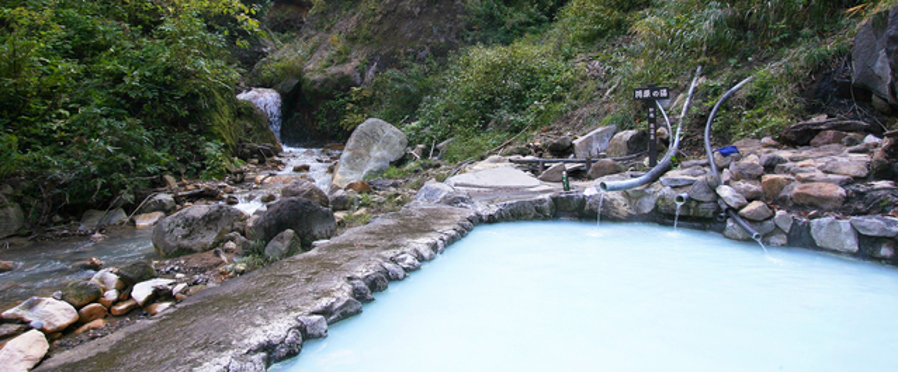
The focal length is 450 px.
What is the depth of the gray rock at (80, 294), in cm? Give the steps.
Opposite edges: (63, 300), (99, 285)
Physical size ≈ 23.7 cm
Size in the image = √((99 - 63)² + (300 - 285)²) = 39 px
Distance = focal length × physical size / size in the image = 450 × 23.7 / 39 = 273.5 cm
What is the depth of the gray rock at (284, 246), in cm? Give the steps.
Opposite edges: (263, 254), (299, 238)
Physical size ≈ 31.3 cm
Size in the image = √((299 - 263)² + (254 - 238)²) = 39 px
Distance = focal length × physical size / size in the image = 450 × 31.3 / 39 = 361.2 cm
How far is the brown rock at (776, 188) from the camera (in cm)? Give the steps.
Opposite edges: (760, 180), (795, 180)
Physical size ≈ 28.5 cm
Size in the image = 795 - 760 = 35 px
Distance = focal length × physical size / size in the image = 450 × 28.5 / 35 = 366.4 cm
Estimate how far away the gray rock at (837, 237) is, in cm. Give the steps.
Opposite edges: (810, 230), (858, 240)
Physical size ≈ 35.3 cm
Size in the image = √((858 - 810)² + (240 - 230)²) = 49 px
Distance = focal length × physical size / size in the image = 450 × 35.3 / 49 = 324.2 cm
